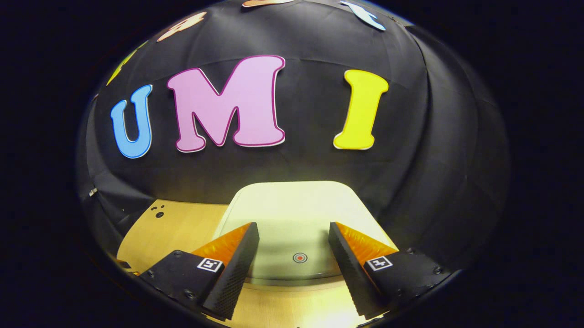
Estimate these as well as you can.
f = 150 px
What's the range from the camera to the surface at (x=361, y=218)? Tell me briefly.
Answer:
About 17.1 cm from the camera.
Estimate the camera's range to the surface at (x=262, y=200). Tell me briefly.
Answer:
21.9 cm.
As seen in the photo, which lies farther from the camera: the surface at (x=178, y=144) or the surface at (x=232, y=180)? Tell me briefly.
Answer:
I'd go with the surface at (x=232, y=180).
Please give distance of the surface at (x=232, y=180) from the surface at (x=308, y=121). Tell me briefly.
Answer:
approx 33.5 cm
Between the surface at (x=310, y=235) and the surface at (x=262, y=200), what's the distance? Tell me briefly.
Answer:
Roughly 10.1 cm.
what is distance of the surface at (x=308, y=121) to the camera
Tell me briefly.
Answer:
I'd say 39.1 cm.
